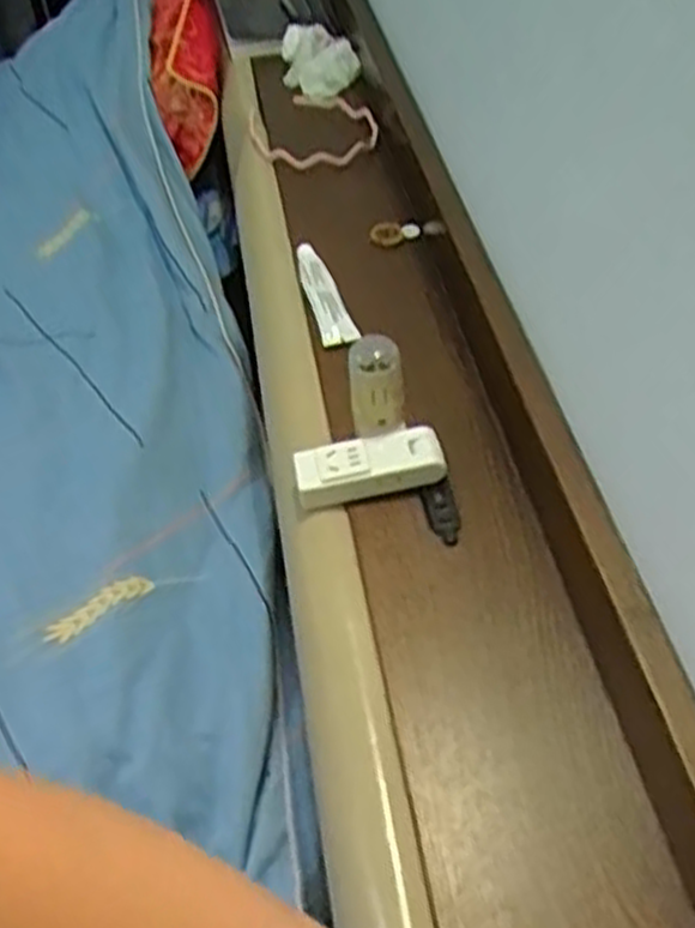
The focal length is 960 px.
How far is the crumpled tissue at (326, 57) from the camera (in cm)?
108.4
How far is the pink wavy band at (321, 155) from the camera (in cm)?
98.9
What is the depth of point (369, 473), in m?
0.61
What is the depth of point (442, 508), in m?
0.60
